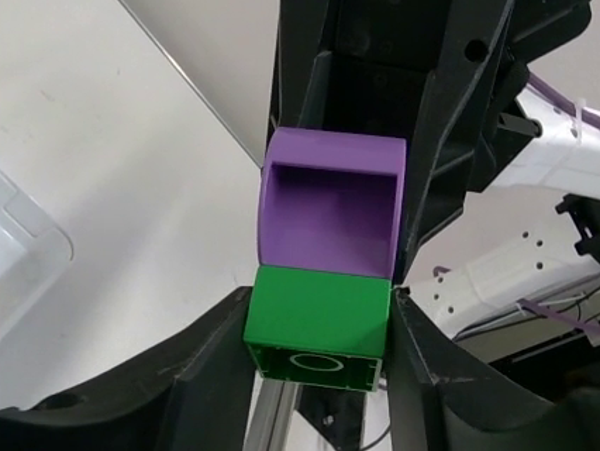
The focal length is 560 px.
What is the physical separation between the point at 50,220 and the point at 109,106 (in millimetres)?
216

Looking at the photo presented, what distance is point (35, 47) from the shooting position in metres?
0.542

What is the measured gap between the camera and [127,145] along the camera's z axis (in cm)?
58.3

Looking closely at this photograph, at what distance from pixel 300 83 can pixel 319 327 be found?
0.094 metres

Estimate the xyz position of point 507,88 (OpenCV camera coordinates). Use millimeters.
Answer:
(118, -78, 307)

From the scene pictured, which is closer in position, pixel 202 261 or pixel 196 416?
pixel 196 416

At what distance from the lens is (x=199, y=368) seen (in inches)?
3.57

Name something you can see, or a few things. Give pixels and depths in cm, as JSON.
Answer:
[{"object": "green block", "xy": [319, 322], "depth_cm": 12.5}]

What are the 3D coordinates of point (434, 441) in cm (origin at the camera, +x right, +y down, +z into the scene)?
(1.5, 2.4, 6.0)

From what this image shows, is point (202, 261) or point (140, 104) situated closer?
point (202, 261)

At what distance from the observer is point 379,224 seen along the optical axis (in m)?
0.133

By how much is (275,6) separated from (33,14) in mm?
300

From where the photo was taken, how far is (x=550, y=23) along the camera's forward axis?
277 mm

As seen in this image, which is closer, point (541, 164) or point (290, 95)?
point (290, 95)

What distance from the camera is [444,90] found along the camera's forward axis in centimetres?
17.7

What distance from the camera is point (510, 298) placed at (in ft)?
1.751

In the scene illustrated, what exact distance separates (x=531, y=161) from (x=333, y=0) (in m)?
0.225

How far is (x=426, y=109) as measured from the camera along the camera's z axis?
0.577 feet
